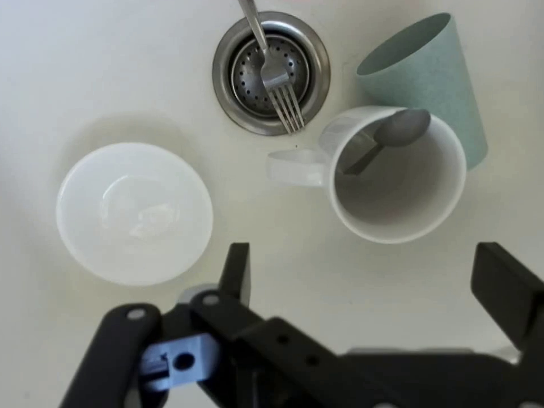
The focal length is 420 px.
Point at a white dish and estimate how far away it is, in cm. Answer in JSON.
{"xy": [135, 215], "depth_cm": 41.4}
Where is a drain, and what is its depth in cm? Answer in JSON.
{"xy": [319, 74], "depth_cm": 42.1}
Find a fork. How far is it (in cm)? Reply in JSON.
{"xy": [275, 74], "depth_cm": 41.7}
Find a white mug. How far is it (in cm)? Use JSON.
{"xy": [403, 196], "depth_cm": 36.7}
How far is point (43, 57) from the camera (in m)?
0.374
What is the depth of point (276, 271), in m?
0.463
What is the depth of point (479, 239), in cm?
49.0
